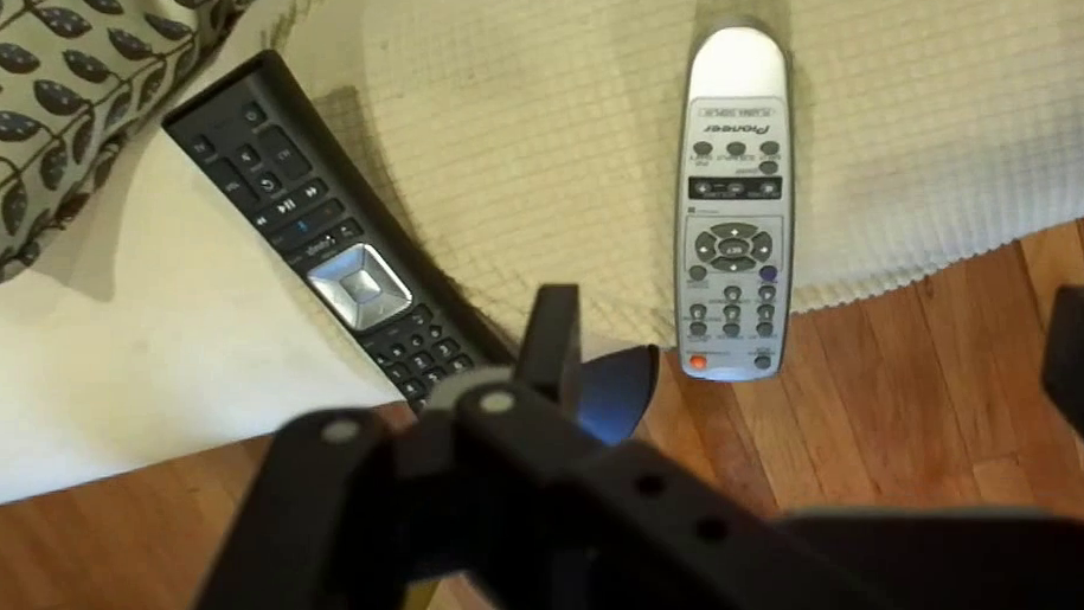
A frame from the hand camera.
To grasp the grey remote located at (735, 204), what opening width is needed? Reply in plain English. -> Maybe 44 mm.
depth from camera for the black remote located at (337, 229)
Reply in plain English. -> Estimated at 338 mm.
How much distance lies between the black remote located at (337, 229) and the grey remote located at (735, 204), point to point? Reply in plain English. -> Estimated: 155 mm.
camera to the grey remote located at (735, 204) distance pls
Reply in plain English. -> Depth: 330 mm.
